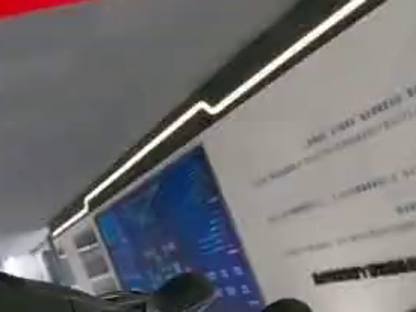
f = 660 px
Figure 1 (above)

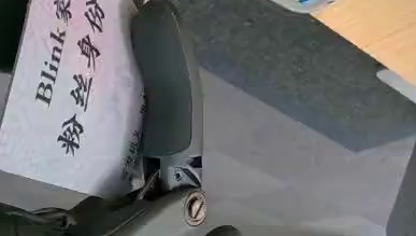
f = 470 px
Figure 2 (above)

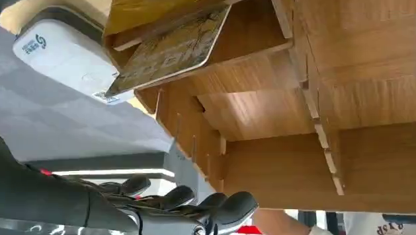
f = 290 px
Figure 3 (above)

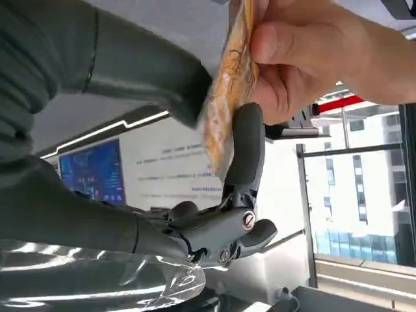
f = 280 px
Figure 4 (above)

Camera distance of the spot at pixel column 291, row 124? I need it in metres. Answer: Depth: 1.22 meters.
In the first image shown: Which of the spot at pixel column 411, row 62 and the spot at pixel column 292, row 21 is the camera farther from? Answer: The spot at pixel column 292, row 21, by depth.
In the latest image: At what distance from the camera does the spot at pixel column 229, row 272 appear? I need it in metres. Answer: I'd say 3.58 meters.
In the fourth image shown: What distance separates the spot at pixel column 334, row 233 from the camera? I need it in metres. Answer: Looks like 3.96 meters.
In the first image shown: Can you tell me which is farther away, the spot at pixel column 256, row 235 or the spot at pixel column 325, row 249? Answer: That would be the spot at pixel column 256, row 235.
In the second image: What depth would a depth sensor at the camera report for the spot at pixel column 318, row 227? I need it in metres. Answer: Looks like 3.19 meters.
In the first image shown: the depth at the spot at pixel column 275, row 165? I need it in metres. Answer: 4.88 meters, roughly.
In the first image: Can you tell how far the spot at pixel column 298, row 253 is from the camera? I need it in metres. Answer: 4.96 meters from the camera.
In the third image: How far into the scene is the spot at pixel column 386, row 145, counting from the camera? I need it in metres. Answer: The spot at pixel column 386, row 145 sits about 0.21 meters away.
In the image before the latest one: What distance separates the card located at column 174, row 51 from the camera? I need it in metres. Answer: I'd say 0.12 meters.
